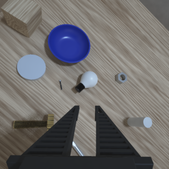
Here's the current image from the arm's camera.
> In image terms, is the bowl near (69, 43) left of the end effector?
Yes.
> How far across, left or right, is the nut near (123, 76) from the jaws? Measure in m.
For the nut near (123, 76): 0.084 meters right.
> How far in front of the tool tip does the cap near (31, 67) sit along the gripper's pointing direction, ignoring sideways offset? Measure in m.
0.149 meters ahead.
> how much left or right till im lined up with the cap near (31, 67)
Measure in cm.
My estimate is 12.9 centimeters left.
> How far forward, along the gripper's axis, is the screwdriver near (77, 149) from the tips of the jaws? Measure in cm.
7.3 centimeters or so.
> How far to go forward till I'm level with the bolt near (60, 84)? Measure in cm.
Estimated 15.3 centimeters.
